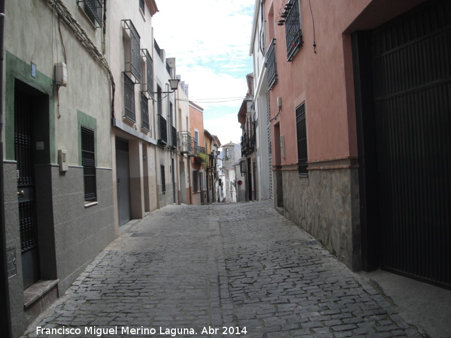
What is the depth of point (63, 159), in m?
4.918
